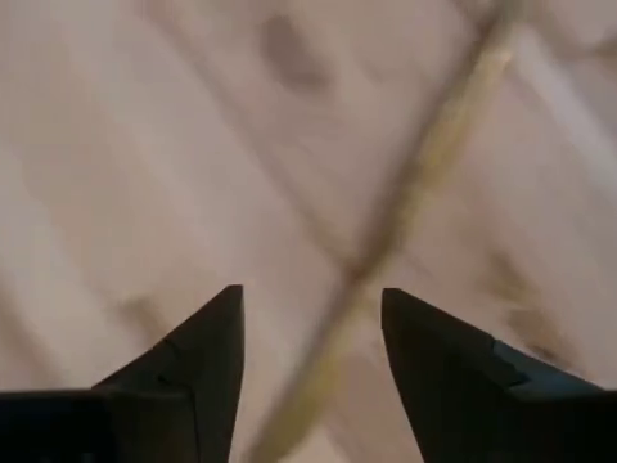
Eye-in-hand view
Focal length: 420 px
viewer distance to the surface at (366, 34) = 142mm
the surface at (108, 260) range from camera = 165mm
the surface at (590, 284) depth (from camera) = 138mm
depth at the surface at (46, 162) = 166mm
